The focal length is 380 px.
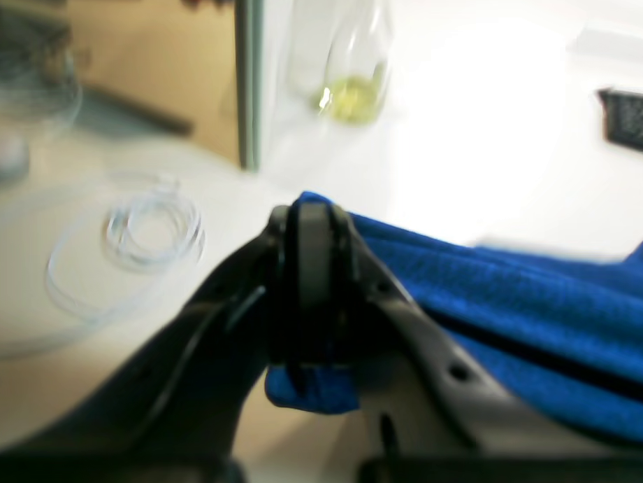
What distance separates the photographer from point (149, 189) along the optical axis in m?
0.445

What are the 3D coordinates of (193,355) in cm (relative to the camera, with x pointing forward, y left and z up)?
(6.5, 2.3, -2.0)

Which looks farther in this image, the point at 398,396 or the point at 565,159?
the point at 565,159

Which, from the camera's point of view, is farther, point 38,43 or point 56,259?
point 38,43

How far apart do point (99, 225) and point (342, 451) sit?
1.104ft

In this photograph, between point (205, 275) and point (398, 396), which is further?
point (205, 275)

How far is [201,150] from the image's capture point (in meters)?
0.493

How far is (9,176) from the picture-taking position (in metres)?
0.429

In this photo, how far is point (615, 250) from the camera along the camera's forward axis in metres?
0.445

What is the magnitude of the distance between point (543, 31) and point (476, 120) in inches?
15.37

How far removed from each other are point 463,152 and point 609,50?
0.451 m

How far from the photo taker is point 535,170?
0.529 metres

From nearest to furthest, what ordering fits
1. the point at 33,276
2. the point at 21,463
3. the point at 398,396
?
the point at 21,463 < the point at 398,396 < the point at 33,276

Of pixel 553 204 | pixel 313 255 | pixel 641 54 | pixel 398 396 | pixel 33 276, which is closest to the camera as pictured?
pixel 398 396

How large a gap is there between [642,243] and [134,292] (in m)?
0.569

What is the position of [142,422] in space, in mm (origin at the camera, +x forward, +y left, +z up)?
(51, 25, -25)

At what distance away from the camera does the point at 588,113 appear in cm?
61.8

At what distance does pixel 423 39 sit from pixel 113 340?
2.452 feet

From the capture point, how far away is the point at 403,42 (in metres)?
0.745

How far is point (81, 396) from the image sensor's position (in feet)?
0.996

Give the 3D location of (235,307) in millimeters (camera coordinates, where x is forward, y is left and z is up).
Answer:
(80, 18, -14)

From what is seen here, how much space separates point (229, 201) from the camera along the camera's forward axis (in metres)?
0.448

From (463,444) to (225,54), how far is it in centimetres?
70.0
